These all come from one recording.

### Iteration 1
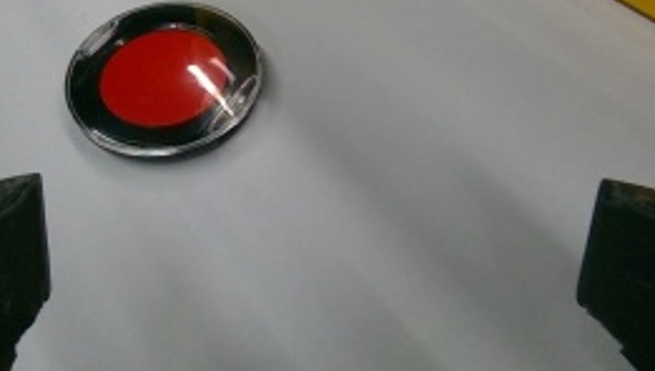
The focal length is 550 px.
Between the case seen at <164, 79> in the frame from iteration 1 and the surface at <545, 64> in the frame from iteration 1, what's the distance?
0.122 m.
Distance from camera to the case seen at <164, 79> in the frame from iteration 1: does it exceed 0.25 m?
No.

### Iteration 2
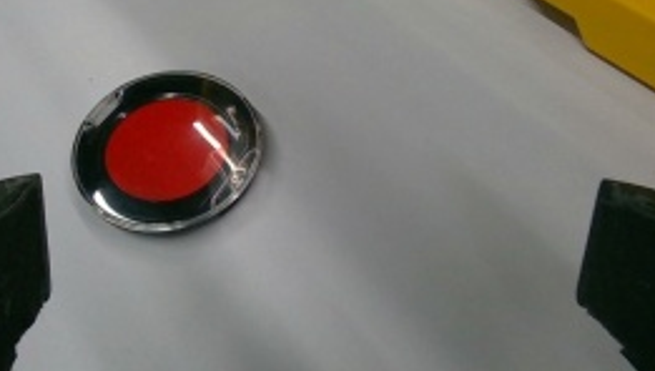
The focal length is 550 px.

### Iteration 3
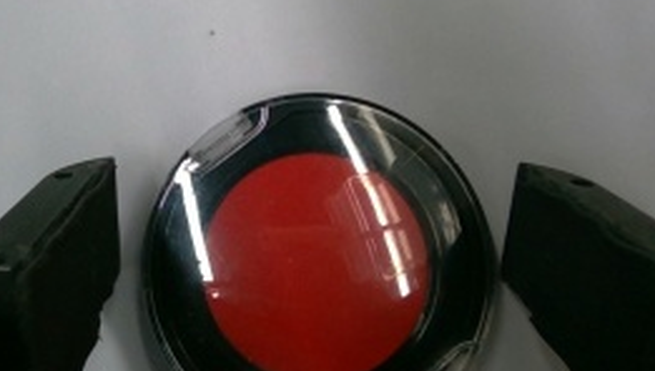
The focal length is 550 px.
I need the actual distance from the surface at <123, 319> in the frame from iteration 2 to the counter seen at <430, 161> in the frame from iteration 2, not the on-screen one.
0.105 m.
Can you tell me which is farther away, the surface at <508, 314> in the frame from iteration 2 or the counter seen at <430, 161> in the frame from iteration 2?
The counter seen at <430, 161> in the frame from iteration 2.

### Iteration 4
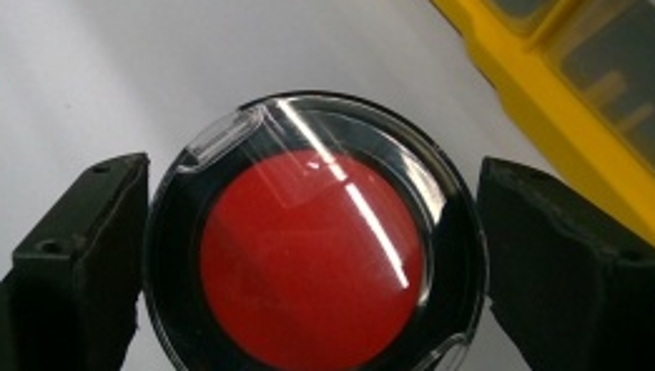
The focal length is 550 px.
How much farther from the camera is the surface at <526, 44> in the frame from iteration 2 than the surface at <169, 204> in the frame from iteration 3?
0.113 m.
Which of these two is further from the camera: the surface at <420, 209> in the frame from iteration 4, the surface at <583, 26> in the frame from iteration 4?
The surface at <583, 26> in the frame from iteration 4.

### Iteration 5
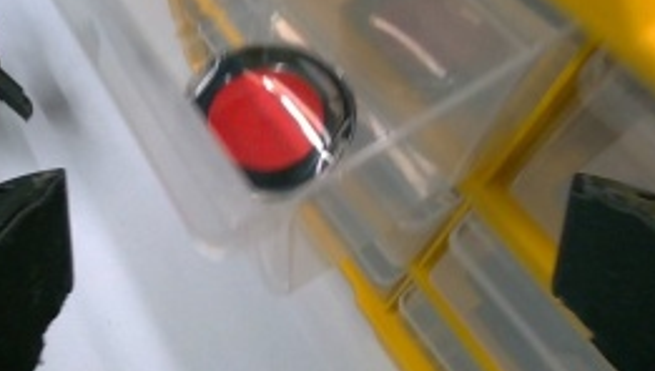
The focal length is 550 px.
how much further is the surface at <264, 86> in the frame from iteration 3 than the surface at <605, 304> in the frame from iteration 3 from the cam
0.034 m.
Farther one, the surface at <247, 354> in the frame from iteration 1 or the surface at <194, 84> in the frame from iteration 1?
The surface at <194, 84> in the frame from iteration 1.
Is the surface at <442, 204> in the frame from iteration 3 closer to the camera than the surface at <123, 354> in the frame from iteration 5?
Yes.
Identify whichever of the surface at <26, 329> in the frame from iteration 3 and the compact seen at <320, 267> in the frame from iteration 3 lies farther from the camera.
The compact seen at <320, 267> in the frame from iteration 3.
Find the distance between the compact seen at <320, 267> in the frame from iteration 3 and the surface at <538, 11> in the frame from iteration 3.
0.072 m.
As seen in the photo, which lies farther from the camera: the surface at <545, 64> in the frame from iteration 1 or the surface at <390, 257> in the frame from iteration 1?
The surface at <545, 64> in the frame from iteration 1.
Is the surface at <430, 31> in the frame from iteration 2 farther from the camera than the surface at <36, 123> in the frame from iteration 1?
Yes.
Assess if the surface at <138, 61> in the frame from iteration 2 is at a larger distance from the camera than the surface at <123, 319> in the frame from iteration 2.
Yes.
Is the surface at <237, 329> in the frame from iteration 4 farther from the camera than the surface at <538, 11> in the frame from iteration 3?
No.
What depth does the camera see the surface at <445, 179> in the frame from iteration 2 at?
0.177 m.
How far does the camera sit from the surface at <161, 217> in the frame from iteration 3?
0.094 m.
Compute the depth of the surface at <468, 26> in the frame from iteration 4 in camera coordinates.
0.219 m.
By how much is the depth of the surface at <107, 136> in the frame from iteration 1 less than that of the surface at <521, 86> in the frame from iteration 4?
0.057 m.
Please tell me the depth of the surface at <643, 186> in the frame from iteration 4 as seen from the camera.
0.200 m.
